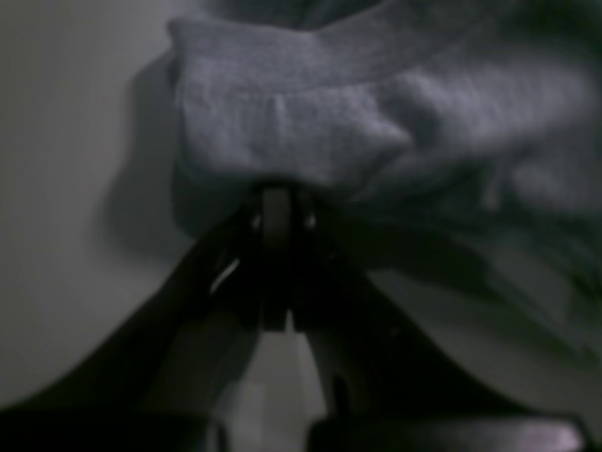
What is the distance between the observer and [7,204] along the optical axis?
0.108 meters

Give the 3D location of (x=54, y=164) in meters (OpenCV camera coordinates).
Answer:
(-0.085, -0.021, 0.111)

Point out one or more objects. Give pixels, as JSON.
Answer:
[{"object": "T-shirt", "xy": [295, 112]}]

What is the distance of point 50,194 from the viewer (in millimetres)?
111

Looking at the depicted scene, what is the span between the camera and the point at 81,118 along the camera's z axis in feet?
0.370

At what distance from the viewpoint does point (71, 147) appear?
0.369 feet

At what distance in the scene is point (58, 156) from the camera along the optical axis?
112mm

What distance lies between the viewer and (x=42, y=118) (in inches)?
4.33

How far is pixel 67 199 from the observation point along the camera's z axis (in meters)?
0.113

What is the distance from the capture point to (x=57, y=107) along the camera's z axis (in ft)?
0.364
